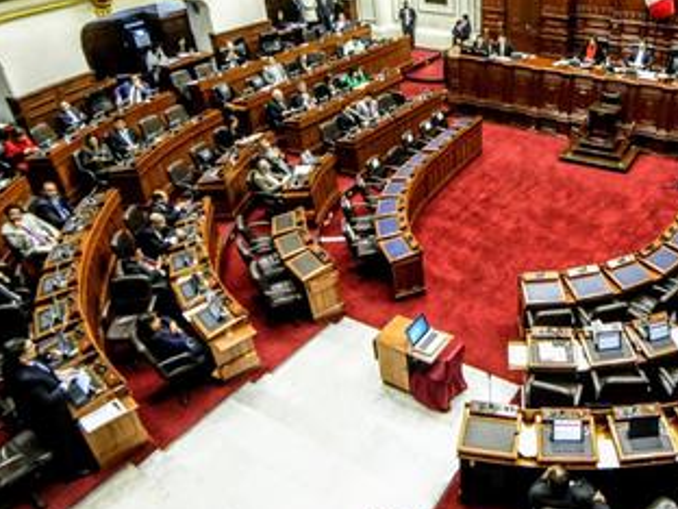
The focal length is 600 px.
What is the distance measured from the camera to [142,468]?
7271 millimetres

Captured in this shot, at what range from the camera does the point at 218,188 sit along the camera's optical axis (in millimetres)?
11614

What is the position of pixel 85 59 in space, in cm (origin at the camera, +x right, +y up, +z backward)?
(-531, 437, -1462)

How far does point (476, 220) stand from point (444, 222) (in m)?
0.60

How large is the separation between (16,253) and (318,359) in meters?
4.89

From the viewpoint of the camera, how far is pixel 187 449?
7410mm

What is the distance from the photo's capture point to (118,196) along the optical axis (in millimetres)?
11186

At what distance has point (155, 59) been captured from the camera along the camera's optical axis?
1509 cm

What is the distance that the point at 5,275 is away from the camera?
9509 millimetres

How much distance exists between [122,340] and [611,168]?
946 cm

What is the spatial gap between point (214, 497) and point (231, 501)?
7.7 inches

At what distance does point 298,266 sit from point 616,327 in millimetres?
4401

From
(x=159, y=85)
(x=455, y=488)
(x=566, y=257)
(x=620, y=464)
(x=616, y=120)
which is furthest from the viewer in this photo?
(x=159, y=85)

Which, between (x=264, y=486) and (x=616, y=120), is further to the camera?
(x=616, y=120)

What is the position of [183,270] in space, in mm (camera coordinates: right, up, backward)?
(-1959, -174, -8971)

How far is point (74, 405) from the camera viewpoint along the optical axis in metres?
7.01

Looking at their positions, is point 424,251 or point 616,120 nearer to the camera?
point 424,251

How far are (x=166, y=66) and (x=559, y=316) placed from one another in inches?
446

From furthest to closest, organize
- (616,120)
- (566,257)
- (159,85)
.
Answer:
(159,85) → (616,120) → (566,257)

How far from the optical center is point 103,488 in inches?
281

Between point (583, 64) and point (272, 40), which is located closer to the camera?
point (583, 64)

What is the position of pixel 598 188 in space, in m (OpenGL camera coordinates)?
(5.27, 1.33, -11.29)

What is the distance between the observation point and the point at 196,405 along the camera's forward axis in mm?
7995
